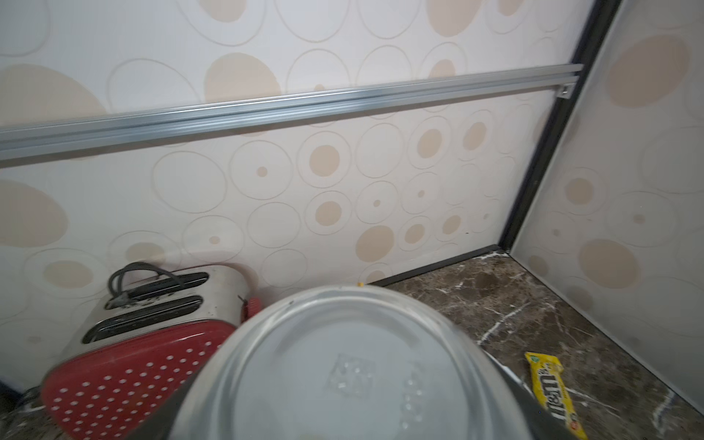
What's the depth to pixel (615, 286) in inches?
21.0

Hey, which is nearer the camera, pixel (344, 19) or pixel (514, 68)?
pixel (344, 19)

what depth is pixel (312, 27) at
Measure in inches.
13.6

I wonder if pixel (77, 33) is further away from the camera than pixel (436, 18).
no

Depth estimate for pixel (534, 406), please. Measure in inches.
2.4

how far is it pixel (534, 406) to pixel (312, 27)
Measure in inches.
16.6

